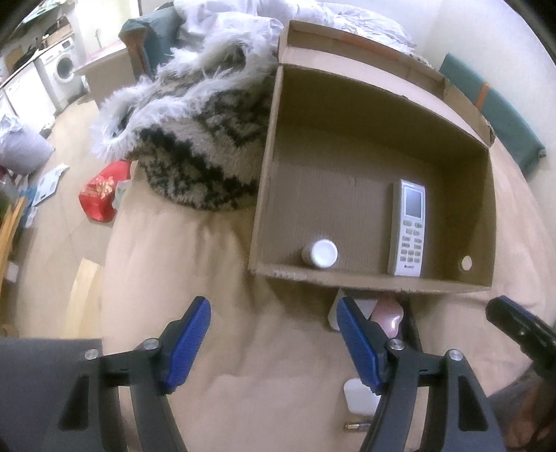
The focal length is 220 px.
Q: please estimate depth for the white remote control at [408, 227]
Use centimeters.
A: 24.1 cm
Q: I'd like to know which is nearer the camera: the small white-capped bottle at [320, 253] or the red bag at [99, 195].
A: the small white-capped bottle
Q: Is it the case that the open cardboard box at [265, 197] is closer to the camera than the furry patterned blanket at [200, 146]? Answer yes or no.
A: yes
